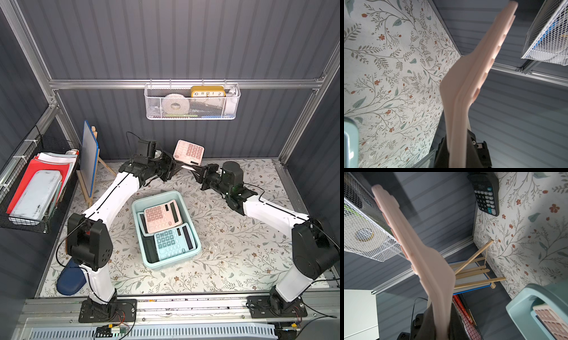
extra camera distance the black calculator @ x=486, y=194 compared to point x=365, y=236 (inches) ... 5
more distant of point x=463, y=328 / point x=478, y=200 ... point x=478, y=200
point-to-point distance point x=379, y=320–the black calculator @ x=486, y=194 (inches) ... 39
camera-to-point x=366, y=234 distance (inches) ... 8
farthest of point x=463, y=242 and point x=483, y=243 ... point x=463, y=242
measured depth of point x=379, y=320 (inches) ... 26
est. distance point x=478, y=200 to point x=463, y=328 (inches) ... 17
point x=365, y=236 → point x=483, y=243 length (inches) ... 22
